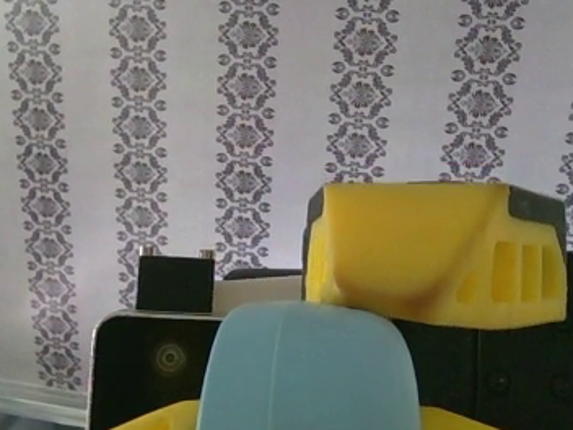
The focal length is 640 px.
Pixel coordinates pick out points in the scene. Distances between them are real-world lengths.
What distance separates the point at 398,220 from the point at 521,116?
666 mm

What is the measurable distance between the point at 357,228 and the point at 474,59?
65.3cm

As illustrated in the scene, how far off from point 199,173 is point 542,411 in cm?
67.3

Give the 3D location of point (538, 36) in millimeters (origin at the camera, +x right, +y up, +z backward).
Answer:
(273, 194, -690)

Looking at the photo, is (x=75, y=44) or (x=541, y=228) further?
(x=75, y=44)

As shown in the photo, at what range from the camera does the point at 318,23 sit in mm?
722

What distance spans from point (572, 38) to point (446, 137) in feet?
0.552

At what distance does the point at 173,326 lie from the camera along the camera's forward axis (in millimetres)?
176

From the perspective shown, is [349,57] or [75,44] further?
[75,44]

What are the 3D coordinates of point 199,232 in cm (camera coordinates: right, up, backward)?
(-11.3, -2.2, -83.1)

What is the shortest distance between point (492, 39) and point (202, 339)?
62.1cm

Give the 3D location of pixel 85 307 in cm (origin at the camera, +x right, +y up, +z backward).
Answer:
(-28.3, -12.9, -90.1)

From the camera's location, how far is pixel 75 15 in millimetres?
765

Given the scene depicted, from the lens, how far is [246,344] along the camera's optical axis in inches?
3.28

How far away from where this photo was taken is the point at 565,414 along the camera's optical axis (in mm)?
165

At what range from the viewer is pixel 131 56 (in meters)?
0.769

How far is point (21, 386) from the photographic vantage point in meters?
0.965

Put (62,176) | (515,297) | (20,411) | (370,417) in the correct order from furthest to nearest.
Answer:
(20,411) > (62,176) > (515,297) > (370,417)

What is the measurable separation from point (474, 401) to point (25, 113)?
2.572 feet

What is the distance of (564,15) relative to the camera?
0.678 metres

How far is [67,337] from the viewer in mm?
926

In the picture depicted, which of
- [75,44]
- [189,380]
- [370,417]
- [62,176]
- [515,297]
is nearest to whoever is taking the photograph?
[370,417]

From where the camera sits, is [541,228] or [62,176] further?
[62,176]
